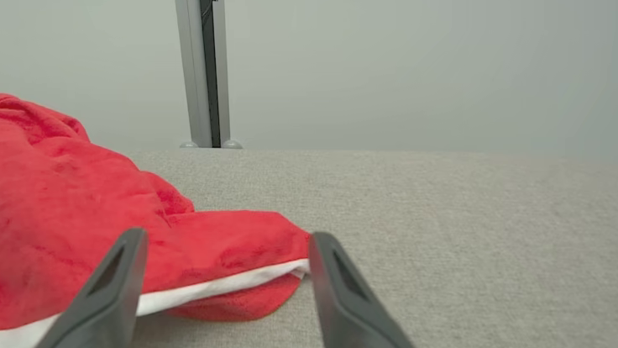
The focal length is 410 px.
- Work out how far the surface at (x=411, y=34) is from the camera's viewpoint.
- That's 665mm.
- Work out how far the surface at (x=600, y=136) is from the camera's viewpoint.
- That's 744mm.
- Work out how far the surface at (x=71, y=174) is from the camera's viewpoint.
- That's 205mm.
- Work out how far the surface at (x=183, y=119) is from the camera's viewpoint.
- That's 703mm.
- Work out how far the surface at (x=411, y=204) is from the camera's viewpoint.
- That's 326mm.
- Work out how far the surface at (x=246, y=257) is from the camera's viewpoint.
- That's 203mm.
